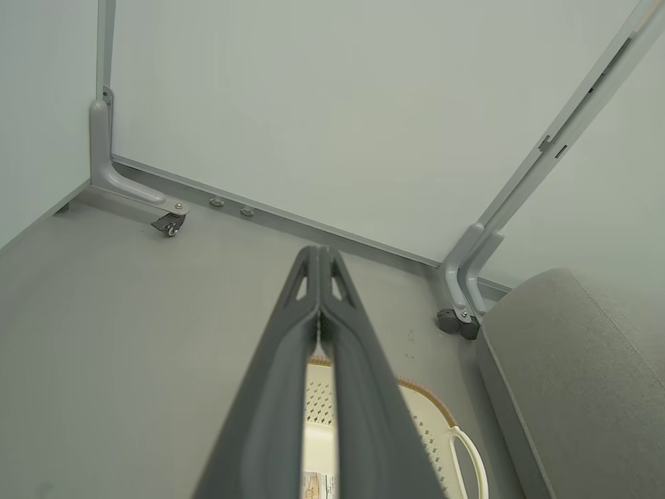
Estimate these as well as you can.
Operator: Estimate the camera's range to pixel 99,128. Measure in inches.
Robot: Depth: 23.8in.
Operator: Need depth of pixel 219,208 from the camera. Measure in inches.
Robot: It's roughly 35.8in from the lens.
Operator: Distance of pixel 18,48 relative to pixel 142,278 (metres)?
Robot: About 0.414m, straight-line.
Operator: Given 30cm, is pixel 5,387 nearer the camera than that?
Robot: no
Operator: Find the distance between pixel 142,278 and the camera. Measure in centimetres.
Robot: It's about 64.7cm away.
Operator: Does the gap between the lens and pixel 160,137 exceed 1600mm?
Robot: no
